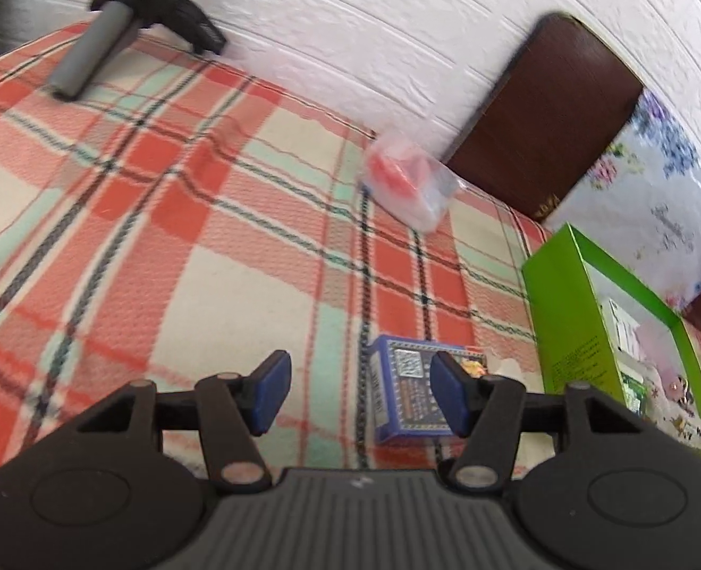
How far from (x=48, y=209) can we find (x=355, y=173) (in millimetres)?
248

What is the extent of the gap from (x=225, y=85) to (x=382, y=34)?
0.176m

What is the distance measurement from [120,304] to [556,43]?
465 millimetres

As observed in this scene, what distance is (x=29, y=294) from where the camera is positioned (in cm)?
14.4

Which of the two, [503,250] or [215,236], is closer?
[215,236]

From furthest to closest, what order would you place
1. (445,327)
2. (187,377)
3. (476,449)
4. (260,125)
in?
1. (260,125)
2. (445,327)
3. (187,377)
4. (476,449)

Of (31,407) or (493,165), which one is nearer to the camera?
(31,407)

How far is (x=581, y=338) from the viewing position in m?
0.260

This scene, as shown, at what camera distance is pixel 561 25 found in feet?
1.042

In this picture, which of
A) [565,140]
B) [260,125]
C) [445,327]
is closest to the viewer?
[445,327]

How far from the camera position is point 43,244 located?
0.162 m

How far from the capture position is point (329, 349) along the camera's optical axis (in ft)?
0.699

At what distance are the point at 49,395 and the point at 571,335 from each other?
33.1cm

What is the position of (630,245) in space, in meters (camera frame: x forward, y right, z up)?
(0.518, 0.448, 0.059)

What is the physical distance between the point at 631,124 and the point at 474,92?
21.3 centimetres

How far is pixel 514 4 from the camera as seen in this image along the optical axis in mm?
320

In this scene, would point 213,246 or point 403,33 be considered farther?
point 403,33

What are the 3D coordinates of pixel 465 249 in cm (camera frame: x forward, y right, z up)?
(34.6, 10.3, 3.2)

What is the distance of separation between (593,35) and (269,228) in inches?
16.25

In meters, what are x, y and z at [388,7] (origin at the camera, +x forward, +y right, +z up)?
(0.340, 0.038, 0.290)

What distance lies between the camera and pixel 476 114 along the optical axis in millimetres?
417

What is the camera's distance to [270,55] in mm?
383

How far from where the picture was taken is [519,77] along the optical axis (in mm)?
370
